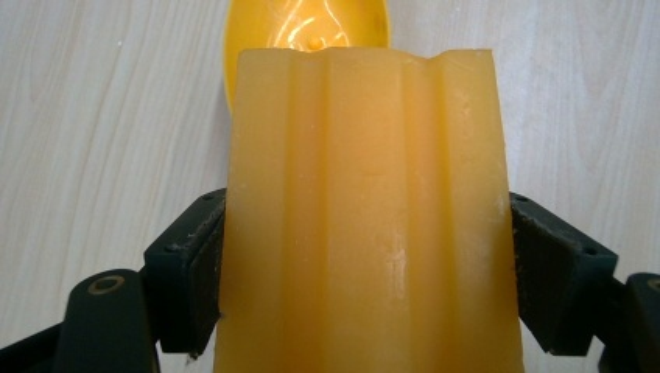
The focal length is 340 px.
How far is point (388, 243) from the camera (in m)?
0.074
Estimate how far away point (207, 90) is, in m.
0.216
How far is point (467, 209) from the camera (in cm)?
7.6
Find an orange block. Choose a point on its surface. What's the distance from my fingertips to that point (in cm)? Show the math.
Where the fingertips would meet: at (358, 209), depth ≈ 11.4 cm
Orange block: at (366, 226), depth ≈ 7.5 cm
Ahead = object depth - fingertip depth = 7.5 - 11.4 = -3.9 cm
Right of the fingertips ≈ -0.2 cm
Down from the fingertips ≈ 0.1 cm
Distance = √(ahead² + right² + down²) = √((-3.9)² + (-0.2)² + 0.1²) = 3.9 cm
